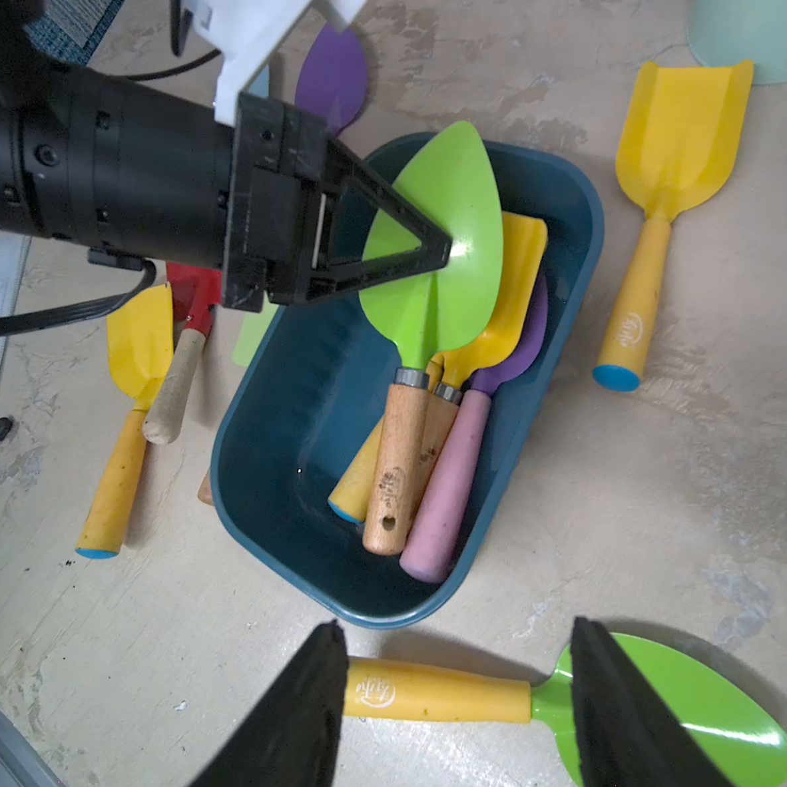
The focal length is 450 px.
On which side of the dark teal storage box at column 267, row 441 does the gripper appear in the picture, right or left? right
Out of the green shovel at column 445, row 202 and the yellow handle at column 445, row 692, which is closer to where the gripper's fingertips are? the yellow handle
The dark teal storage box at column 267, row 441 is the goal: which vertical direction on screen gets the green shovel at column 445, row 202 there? down
